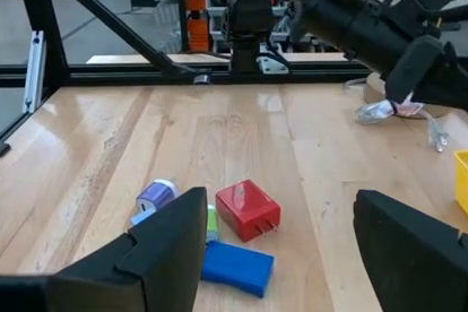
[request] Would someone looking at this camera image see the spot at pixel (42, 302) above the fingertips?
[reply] no
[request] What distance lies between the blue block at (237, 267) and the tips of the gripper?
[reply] roughly 23.0 centimeters
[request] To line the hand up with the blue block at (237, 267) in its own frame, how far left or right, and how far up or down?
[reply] left by 1.6 centimeters, down by 16.1 centimeters
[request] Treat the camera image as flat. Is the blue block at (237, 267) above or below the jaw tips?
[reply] below
